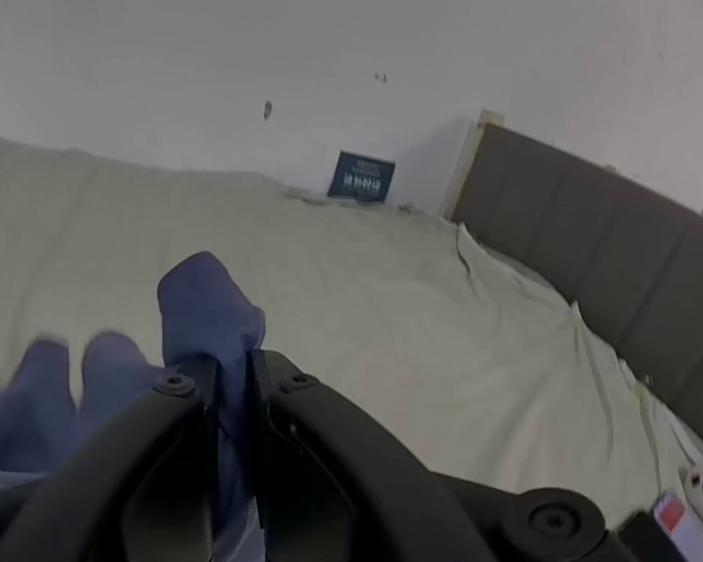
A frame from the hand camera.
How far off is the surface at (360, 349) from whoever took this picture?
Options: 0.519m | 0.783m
0.519m

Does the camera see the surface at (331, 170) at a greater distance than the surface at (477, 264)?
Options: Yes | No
Yes

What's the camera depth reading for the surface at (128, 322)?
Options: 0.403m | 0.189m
0.403m

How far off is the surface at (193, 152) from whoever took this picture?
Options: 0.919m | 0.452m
0.919m

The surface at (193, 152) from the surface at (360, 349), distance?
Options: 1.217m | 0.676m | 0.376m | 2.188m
0.676m

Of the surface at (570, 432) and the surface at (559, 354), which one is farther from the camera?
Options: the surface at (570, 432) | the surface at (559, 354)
the surface at (559, 354)

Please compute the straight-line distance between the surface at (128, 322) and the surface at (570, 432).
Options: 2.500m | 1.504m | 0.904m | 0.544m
0.544m

